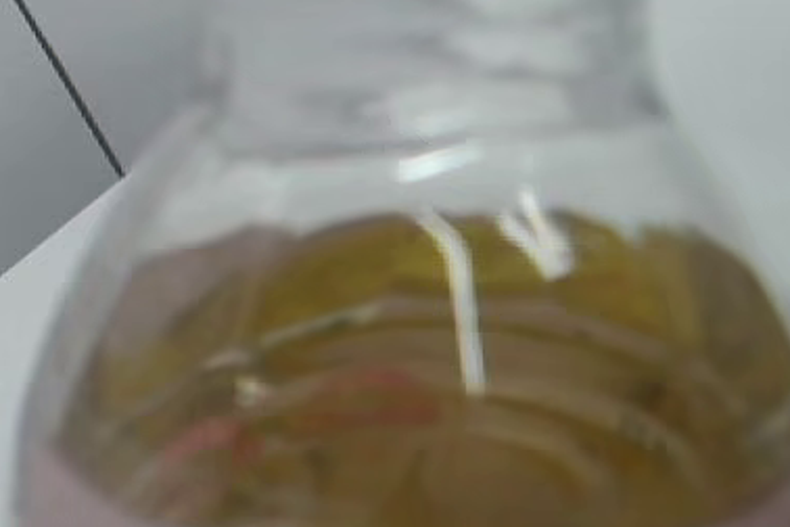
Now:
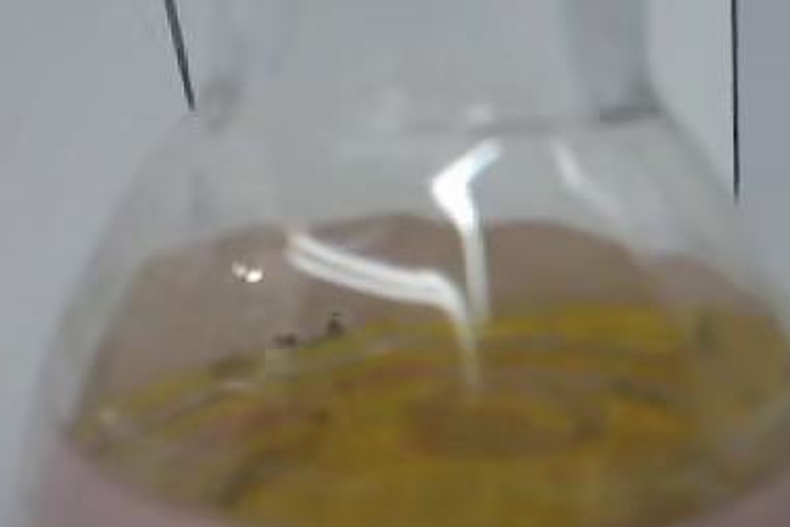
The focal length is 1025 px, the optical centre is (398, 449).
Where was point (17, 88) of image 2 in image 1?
out of view
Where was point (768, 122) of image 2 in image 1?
out of view
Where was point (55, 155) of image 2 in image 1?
out of view
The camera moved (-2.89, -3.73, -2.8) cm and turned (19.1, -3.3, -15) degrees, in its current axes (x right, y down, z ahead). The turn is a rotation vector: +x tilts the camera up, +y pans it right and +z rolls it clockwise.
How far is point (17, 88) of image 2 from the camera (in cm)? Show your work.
Match in image 1: out of view, so can't triangulate
Depth ~ 50.5 cm
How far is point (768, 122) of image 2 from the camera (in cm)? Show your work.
Match in image 1: out of view, so can't triangulate
Depth ~ 71.9 cm
